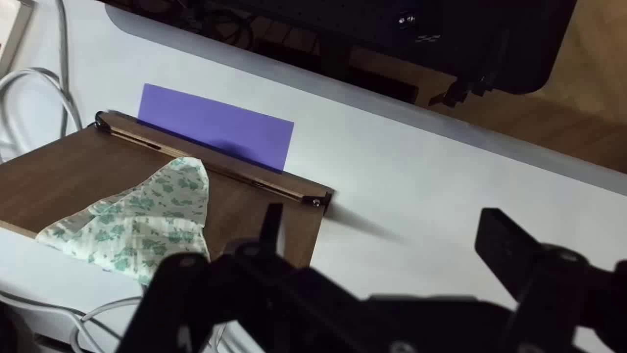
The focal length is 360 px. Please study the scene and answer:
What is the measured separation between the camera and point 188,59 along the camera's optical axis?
588 mm

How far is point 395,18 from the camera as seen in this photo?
552 mm

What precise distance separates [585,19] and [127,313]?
1930mm

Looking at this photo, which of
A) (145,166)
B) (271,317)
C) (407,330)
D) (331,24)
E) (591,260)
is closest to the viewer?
(407,330)

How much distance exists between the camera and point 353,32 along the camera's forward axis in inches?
22.06

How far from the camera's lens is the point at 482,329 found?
8.6 centimetres

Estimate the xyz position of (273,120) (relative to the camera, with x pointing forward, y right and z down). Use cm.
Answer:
(59.5, -7.0, -9.6)

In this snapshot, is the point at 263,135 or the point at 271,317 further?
the point at 263,135

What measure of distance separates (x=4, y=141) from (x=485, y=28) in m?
0.812

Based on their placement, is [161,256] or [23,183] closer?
[161,256]

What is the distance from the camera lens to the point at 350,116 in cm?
58.8

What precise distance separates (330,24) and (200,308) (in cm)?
53.7

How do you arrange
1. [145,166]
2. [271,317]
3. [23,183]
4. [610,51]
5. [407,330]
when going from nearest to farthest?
[407,330]
[271,317]
[23,183]
[145,166]
[610,51]

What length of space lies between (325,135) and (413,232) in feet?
0.725

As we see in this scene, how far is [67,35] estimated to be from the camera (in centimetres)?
59.2

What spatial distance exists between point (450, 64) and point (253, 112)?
322mm

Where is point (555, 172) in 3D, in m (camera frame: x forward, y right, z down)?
(0.586, 0.391, -0.010)

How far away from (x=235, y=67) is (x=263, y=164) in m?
0.165

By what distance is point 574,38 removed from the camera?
1522 mm

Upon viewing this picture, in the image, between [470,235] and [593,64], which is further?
[593,64]

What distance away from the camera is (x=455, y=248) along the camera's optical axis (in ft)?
1.998

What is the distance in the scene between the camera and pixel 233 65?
587 millimetres

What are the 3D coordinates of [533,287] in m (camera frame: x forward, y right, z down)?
(0.093, 0.056, 0.028)
